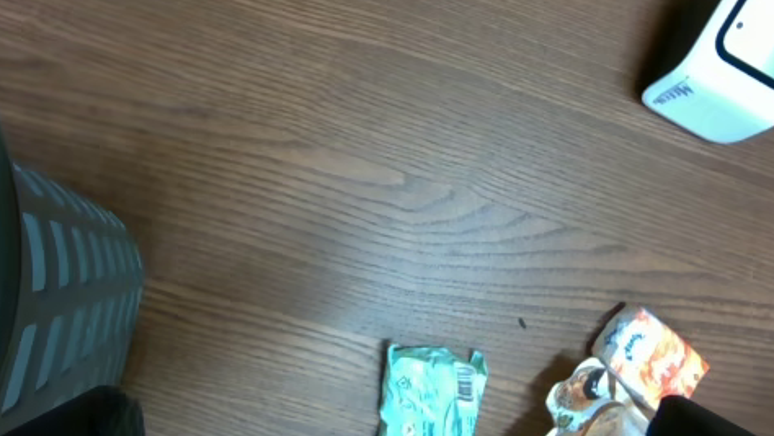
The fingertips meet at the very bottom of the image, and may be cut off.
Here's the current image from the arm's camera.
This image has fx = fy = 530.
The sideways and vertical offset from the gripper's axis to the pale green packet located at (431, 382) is 1 inch right and 7 inches down.
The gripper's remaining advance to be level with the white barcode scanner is 13 inches.
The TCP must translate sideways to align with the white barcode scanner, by 10 inches right.
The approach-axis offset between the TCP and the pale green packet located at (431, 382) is 8 inches.
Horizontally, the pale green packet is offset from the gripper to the right.
